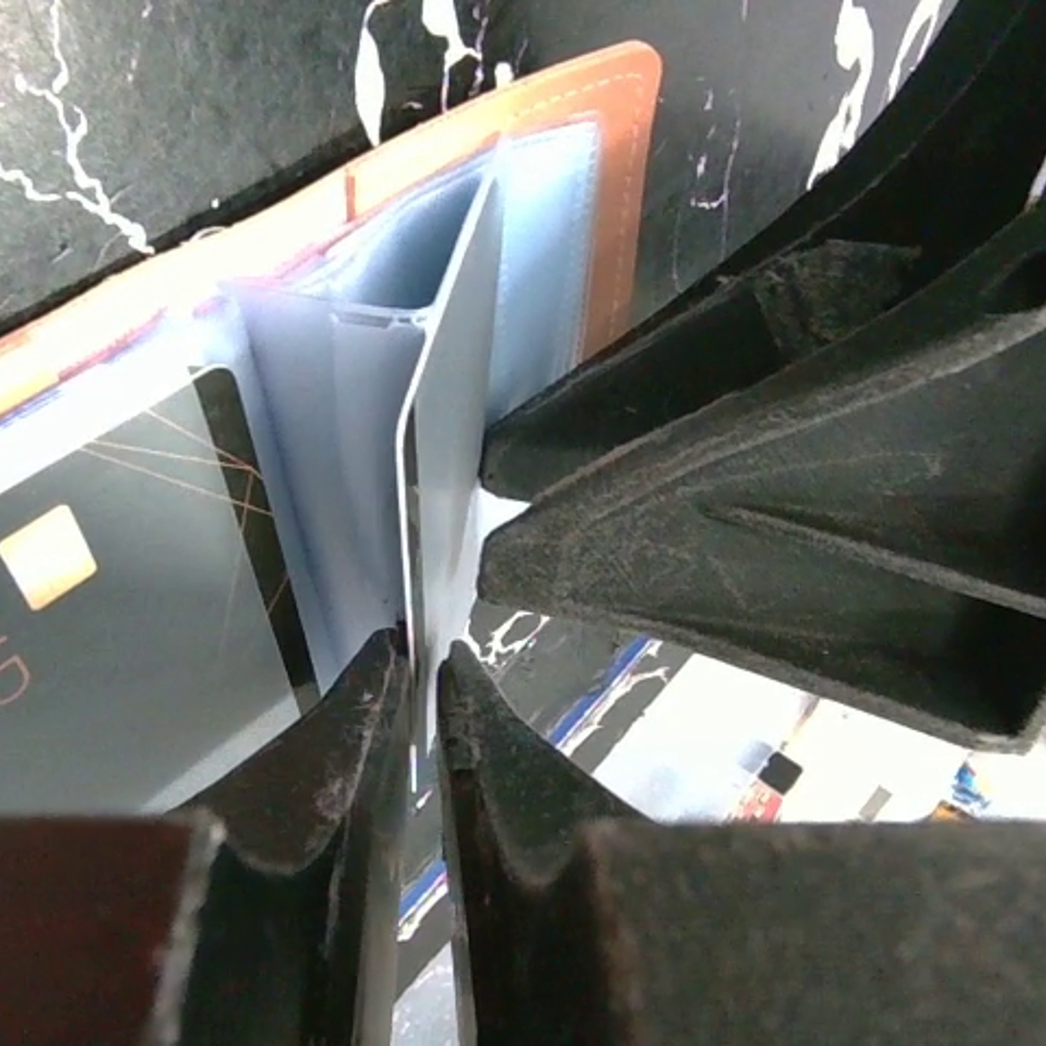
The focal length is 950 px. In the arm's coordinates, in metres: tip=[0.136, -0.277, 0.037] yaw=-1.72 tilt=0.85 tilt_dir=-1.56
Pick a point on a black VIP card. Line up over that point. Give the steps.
Black VIP card: at (62, 648)
Spot straight below the gripper: (363, 605)
Error right in the image ≈ -0.045 m
Error up in the image ≈ 0.022 m, ignoring height (the point only appears below the landing spot because of the viewpoint)
Image right, in the arm's axes = (cos(yaw), sin(yaw)) = (cos(-1.72), sin(-1.72)) = (-0.149, -0.989)
Image up, in the arm's axes = (-sin(yaw), cos(yaw)) = (0.989, -0.149)
Move = error right × image right + error up × image up = -0.045 × (-0.149, -0.989) + 0.022 × (0.989, -0.149) = (0.028, 0.041) m
Goal = tip + move = (0.136, -0.277) + (0.028, 0.041) = (0.164, -0.236) m
Distance to move = √(0.028² + 0.041²) = 0.050 m
Lined up before the move (within 0.02 m)? 0.050 ≥ 0.02, so no
